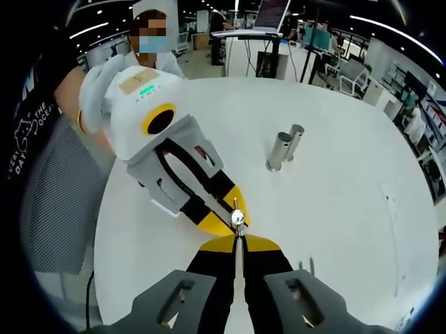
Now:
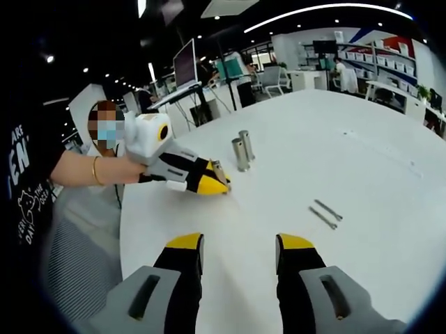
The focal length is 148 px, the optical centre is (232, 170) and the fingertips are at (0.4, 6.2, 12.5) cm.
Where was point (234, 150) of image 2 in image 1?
[275, 143]
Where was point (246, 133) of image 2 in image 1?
[300, 133]
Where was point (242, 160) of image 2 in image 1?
[277, 158]
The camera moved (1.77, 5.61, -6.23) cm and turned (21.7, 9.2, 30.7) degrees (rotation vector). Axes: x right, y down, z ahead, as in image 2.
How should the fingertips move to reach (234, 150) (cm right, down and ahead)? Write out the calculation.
In image 1: (275, 143)
Lens distortion: small
Corrected for the turn = (275, 143) rotated by (-21.7, -9.2, -30.7) degrees = (246, 186)
Disparity in y = 186 − 150 = 36 px
Pixels from centre = 186 − 170 = 16 px
Depth = (focal length × move down − pixels from centre × move ahead) / disparity = (148 × 5.61 − 16 × (-6.23)) / 36 = (830.28 − (-99.68)) / 36 = 929.96 / 36 = 25.8 cm
Right of the camera = (x − centre x) × depth / focal length = (234 − 232) × 25.8 / 148 = 0.3 cm
Down from the camera = (y − centre y) × depth / focal length = (150 − 170) × 25.8 / 148 = -3.5 cm
Offset = (right, down, depth) − fingertips = (0.3, -3.5, 25.8) − (0.4, 6.2, 12.5) = (-0.1, -9.7, 13.3) cm
Is that point where the fingertips would close? no
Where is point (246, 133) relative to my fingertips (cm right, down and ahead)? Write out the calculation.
In image 1: (300, 133)
Lens distortion: too large to triangulate
Depth ≈ 27.8 cm
Right of the camera ≈ 2.8 cm
Down from the camera ≈ -7.0 cm
Offset = (right, down, depth) − fingertips = (2.8, -7.0, 27.8) − (0.4, 6.2, 12.5) = (2.4, -13.2, 15.3) cm
Is that point where the fingertips would close? no
